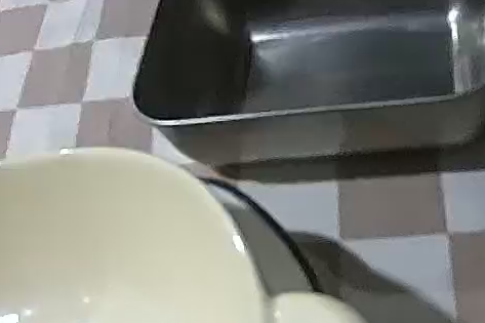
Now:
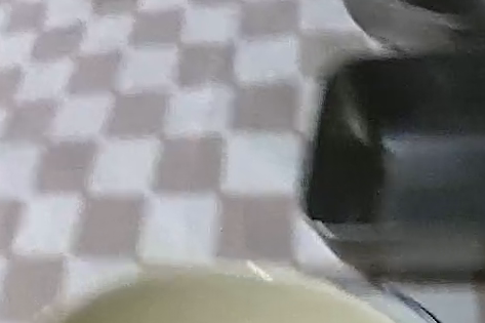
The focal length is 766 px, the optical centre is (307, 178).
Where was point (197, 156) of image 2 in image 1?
[66, 66]
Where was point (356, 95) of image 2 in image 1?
out of view
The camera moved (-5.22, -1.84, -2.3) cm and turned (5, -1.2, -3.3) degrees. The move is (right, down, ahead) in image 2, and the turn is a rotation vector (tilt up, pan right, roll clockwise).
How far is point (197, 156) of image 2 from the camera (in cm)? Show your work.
Same point in image 1: (66, 66)
Lens distortion: too large to triangulate
Depth ~ 38.9 cm
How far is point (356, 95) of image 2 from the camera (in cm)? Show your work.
Same point in image 1: out of view, so can't triangulate
Depth ~ 35.1 cm
